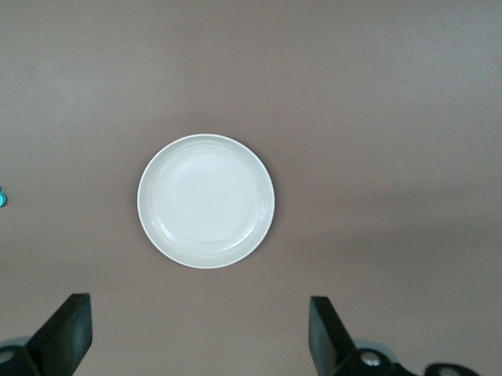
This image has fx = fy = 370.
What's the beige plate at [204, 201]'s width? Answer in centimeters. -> about 20 centimetres
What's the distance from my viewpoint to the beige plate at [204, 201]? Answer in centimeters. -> about 56 centimetres
